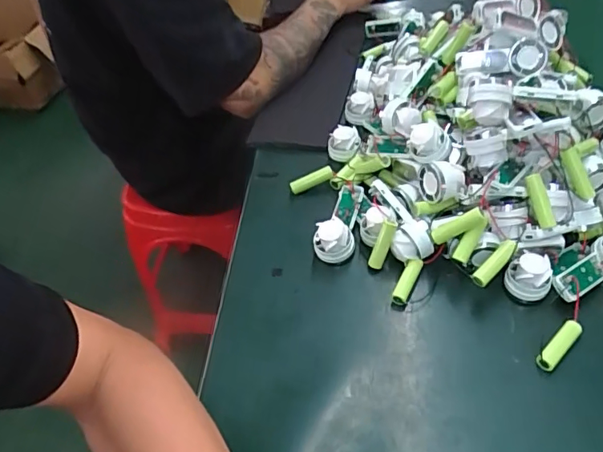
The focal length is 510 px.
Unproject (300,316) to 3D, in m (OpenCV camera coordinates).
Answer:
(-0.001, 0.086, 0.489)

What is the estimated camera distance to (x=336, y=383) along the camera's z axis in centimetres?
43.2

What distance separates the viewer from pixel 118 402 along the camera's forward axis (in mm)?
350

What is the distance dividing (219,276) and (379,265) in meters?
1.250

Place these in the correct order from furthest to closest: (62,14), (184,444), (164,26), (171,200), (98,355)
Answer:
(171,200), (62,14), (164,26), (98,355), (184,444)

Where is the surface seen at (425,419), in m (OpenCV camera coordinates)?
(0.098, 0.153, 0.398)

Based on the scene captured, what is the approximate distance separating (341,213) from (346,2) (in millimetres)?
578

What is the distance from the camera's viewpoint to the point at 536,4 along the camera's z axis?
0.603 meters

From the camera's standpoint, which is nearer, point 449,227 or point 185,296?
point 449,227

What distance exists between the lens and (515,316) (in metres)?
0.460

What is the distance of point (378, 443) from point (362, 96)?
1.434 ft

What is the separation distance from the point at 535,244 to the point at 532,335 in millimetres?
83

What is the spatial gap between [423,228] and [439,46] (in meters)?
0.250

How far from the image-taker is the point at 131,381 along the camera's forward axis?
35.5 cm

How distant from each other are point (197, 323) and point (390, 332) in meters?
0.850

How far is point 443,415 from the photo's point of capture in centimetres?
39.8

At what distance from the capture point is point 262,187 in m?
0.617

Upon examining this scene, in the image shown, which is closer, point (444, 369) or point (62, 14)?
point (444, 369)

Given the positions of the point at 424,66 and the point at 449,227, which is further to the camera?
the point at 424,66

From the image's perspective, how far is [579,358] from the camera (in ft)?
1.365

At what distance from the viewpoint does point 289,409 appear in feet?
1.371

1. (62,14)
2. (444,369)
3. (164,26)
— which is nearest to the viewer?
(444,369)

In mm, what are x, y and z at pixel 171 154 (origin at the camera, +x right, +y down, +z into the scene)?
(-216, -119, 872)
